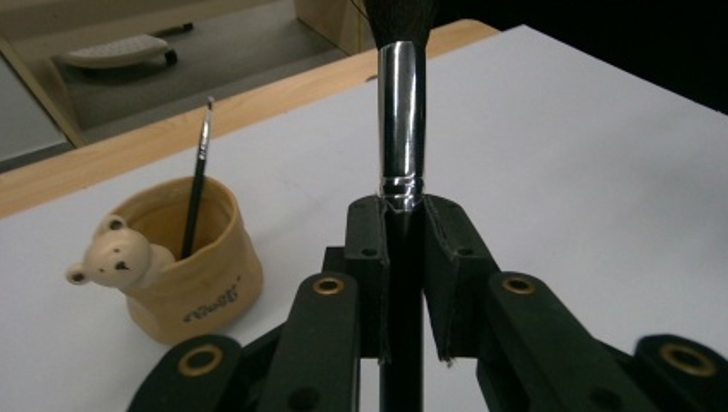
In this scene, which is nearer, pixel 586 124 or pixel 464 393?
pixel 464 393

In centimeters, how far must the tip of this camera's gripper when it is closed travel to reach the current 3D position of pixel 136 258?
12.9

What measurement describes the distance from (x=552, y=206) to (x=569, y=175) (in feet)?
0.157

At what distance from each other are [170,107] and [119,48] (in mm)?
377

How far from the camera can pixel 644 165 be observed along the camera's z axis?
0.353 meters

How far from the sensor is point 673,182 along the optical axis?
1.107 ft

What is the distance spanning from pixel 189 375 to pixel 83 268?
15.1cm

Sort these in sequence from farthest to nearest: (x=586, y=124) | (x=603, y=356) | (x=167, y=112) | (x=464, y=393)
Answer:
(x=167, y=112), (x=586, y=124), (x=464, y=393), (x=603, y=356)

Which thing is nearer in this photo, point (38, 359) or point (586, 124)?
point (38, 359)

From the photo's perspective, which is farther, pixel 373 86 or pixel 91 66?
pixel 91 66

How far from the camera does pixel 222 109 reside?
0.446 metres

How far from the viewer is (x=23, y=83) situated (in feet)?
3.503

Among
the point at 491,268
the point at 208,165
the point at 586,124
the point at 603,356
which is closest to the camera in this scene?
the point at 603,356

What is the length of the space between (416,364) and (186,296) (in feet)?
0.519

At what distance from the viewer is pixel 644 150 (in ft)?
1.209

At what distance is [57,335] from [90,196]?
12.9 cm

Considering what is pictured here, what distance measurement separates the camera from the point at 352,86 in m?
0.481

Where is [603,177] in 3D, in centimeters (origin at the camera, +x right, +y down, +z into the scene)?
(22.0, -2.6, 34.2)

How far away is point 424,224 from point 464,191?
25.2 cm

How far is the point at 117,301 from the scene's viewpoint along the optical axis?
0.258m

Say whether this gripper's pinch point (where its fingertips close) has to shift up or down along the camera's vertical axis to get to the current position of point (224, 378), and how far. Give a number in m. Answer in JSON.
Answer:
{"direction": "down", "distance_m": 0.017}

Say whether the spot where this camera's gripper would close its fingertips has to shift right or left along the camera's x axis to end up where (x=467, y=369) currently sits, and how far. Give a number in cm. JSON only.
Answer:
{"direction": "right", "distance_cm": 5.4}

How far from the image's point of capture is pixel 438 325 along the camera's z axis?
0.266ft

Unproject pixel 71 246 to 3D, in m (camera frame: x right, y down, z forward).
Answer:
(-0.229, 0.032, 0.288)

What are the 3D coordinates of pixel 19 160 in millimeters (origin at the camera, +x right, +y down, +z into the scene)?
(-1089, -143, 1168)

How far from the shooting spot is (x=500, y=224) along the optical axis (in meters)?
0.306

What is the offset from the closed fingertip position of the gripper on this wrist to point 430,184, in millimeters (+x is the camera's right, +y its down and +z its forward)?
(49, -27, 222)
